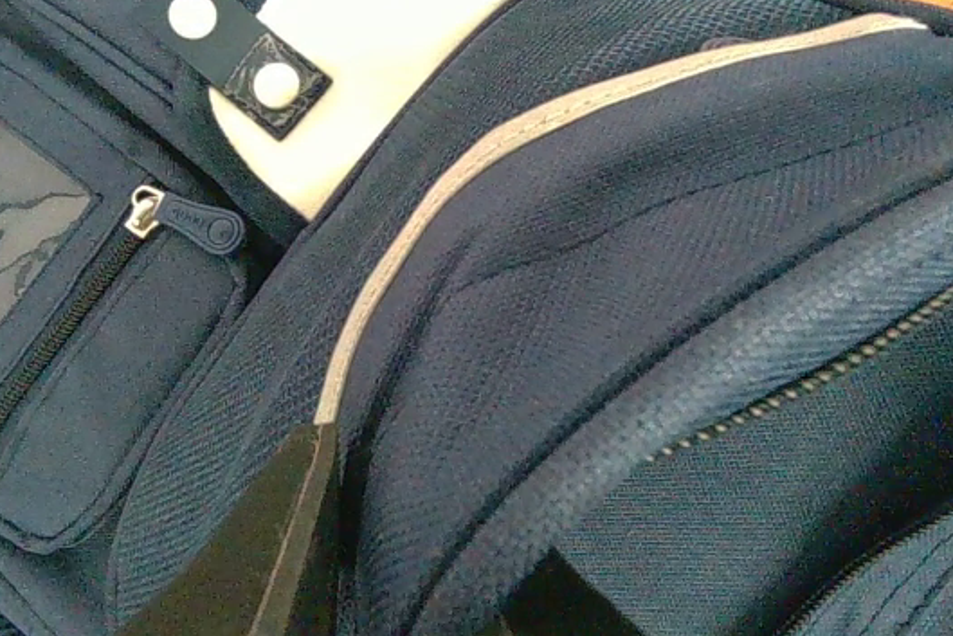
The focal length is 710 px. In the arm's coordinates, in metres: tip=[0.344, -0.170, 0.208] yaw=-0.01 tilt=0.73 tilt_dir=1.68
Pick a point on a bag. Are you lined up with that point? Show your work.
Bag: at (366, 336)
Going straight down, the gripper lands at: (382, 468)
Error right in the image ≈ -0.003 m
Error up in the image ≈ 0.018 m
Image right, in the arm's axes = (cos(yaw), sin(yaw)) = (cos(-0.01), sin(-0.01)) = (1.000, -0.010)
Image up, in the arm's axes = (-sin(yaw), cos(yaw)) = (0.010, 1.000)
Move = error right × image right + error up × image up = -0.003 × (1.000, -0.010) + 0.018 × (0.010, 1.000) = (-0.003, 0.018) m
New position = tip + move = (0.344, -0.170) + (-0.003, 0.018) = (0.341, -0.152) m
Length of the move = √((-0.003)² + 0.018²) = 0.018 m
Lined up (within 0.02 m)? 0.018 < 0.02, so yes
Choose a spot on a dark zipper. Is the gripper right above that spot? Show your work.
Dark zipper: at (213, 227)
Going straight down, the gripper lands at: (382, 468)
Error right in the image ≈ -0.062 m
Error up in the image ≈ 0.062 m
Image right, in the arm's axes = (cos(yaw), sin(yaw)) = (cos(-0.01), sin(-0.01)) = (1.000, -0.010)
Image up, in the arm's axes = (-sin(yaw), cos(yaw)) = (0.010, 1.000)
Move = error right × image right + error up × image up = -0.062 × (1.000, -0.010) + 0.062 × (0.010, 1.000) = (-0.061, 0.063) m
New position = tip + move = (0.344, -0.170) + (-0.061, 0.063) = (0.283, -0.107) m
Length of the move = √((-0.061)² + 0.063²) = 0.088 m
Lined up (within 0.02 m)? 0.088 ≥ 0.02, so no
